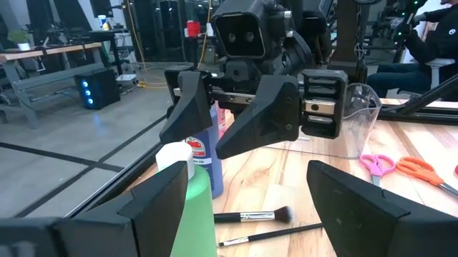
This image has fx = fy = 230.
**Question:** A list sorted from nearest to farthest from the camera puts the blue bottle located at column 202, row 142 before the green bottle located at column 195, row 245. Is that order correct or wrong?
**Answer:** Wrong.

**Question:** Which has less clearance from the photo's top edge, the blue bottle located at column 202, row 142 or the green bottle located at column 195, row 245?
**Answer:** The blue bottle.

